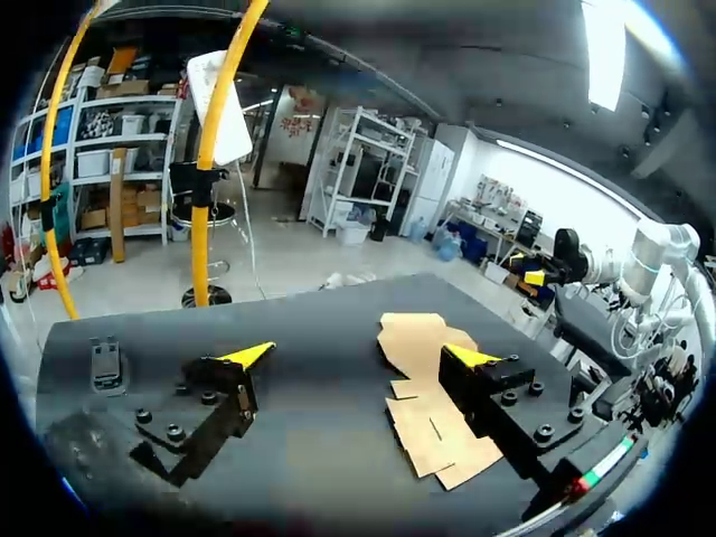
### Tell which is farther away: the box at 430,410 or point 479,212.
Point 479,212

### Estimate the distance between the camera and point 185,281. Answer in m.
Approx. 1.45 metres

### Between point 540,204 and point 491,180, which is at greater depth?
Point 491,180

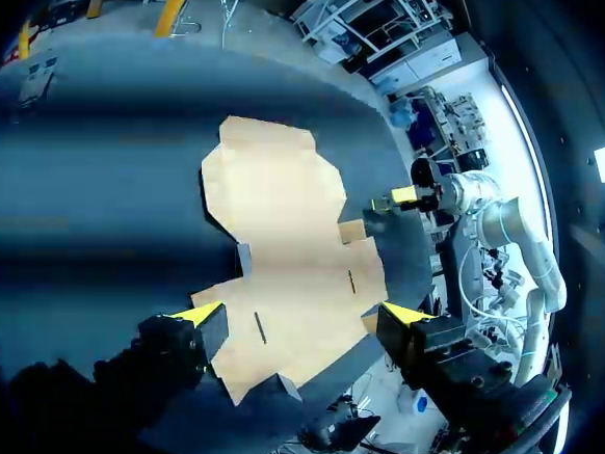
### Tell which is farther away: point 300,416 or point 358,244.
Point 358,244

### Estimate the distance between the camera and the box at 280,243. Answer in m.
Approx. 0.29 metres

### Between point 411,279 and point 437,187, which is at greater depth?
Point 411,279

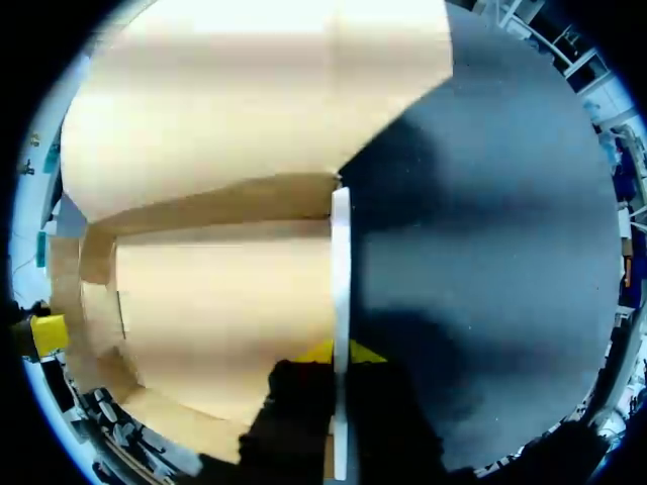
### Tell which is farther away: point 364,357 or the tray floor at 223,304.
The tray floor at 223,304

### Estimate the distance between the camera and point 338,209. Answer in m.
Approx. 0.08 metres

